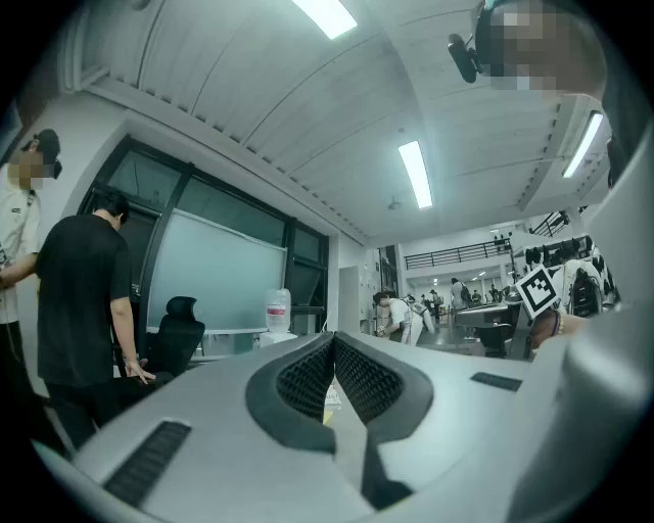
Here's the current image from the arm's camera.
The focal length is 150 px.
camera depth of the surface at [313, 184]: 216 cm
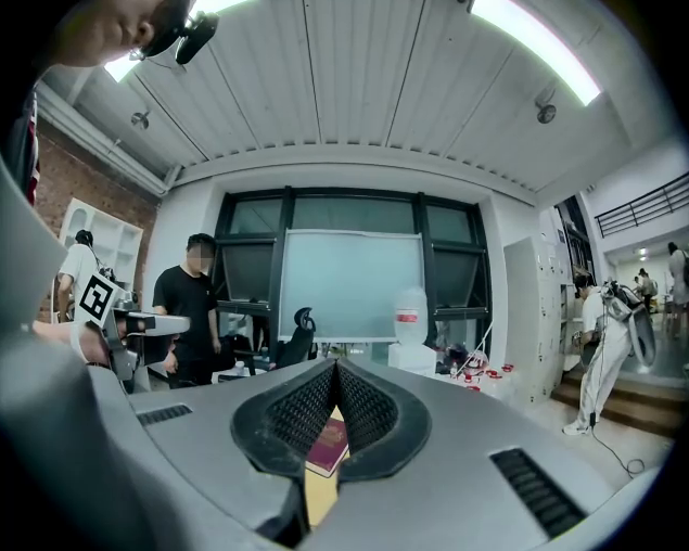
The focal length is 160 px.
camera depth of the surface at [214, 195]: 163 cm
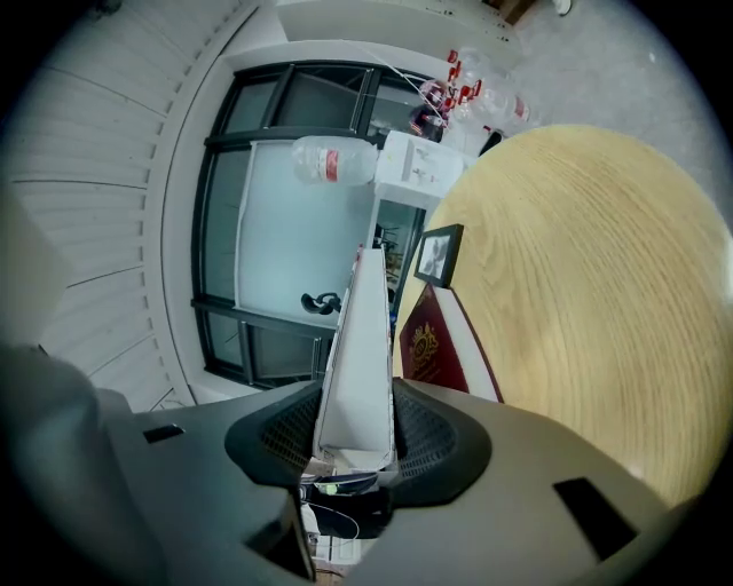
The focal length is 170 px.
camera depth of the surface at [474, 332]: 20 cm
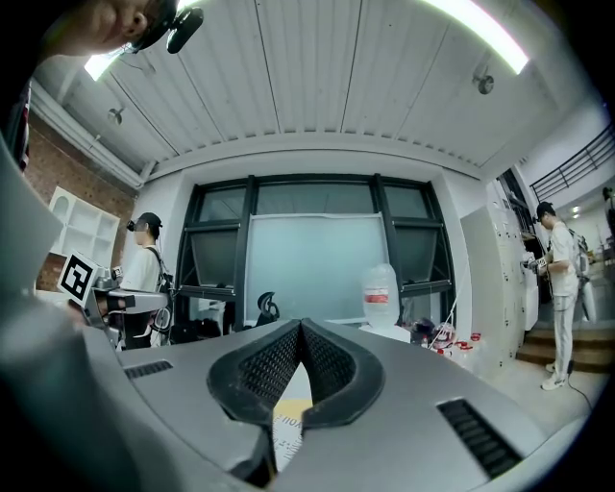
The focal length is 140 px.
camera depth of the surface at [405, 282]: 159 cm
